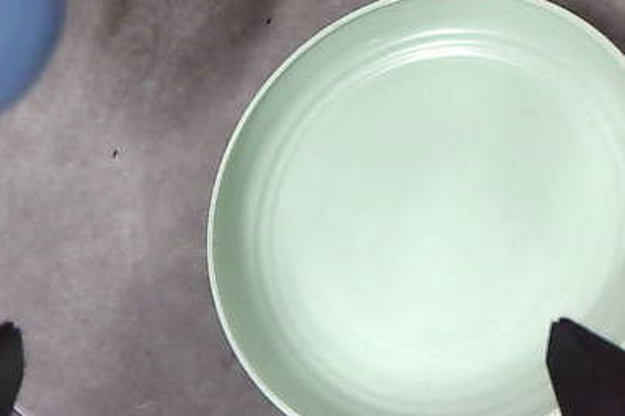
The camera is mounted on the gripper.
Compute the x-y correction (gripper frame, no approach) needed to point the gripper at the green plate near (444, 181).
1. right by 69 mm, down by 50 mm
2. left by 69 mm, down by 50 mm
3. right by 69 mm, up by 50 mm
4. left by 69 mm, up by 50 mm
1.

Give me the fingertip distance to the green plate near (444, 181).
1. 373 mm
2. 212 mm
2.

